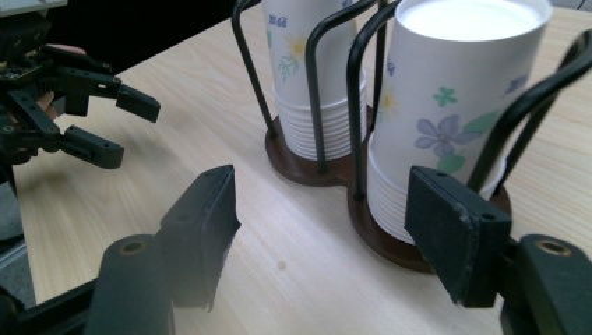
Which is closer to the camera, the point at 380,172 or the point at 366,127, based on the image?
the point at 380,172

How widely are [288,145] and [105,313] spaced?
0.736ft

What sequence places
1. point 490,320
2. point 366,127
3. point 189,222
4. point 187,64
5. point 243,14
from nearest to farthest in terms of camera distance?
point 189,222 → point 490,320 → point 366,127 → point 187,64 → point 243,14

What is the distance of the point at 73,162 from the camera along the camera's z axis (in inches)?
12.99

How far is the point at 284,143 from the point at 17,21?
0.709 ft

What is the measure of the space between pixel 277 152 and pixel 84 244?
7.06 inches

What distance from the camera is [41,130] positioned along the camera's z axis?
20.9 cm

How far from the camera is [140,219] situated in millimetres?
260

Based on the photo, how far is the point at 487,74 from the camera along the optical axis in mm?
108

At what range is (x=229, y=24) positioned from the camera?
498mm

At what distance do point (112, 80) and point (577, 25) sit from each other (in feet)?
1.608

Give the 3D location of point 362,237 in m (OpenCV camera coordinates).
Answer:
(0.046, 0.049, 0.208)

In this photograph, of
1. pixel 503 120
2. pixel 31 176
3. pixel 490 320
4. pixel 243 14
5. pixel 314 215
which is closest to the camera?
pixel 503 120

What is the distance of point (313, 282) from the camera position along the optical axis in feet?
0.653

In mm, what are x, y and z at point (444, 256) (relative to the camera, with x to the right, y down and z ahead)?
(39, 23, 79)

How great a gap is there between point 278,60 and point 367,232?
129 mm

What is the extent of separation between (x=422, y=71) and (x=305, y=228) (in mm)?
143

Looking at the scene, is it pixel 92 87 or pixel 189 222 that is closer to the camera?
pixel 189 222

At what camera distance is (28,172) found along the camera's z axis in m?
0.331

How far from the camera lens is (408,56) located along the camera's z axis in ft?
0.394

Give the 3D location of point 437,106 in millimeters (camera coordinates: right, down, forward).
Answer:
(57, -24, 121)

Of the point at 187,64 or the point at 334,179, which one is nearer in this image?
the point at 334,179

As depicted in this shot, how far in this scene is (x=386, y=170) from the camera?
0.164 meters
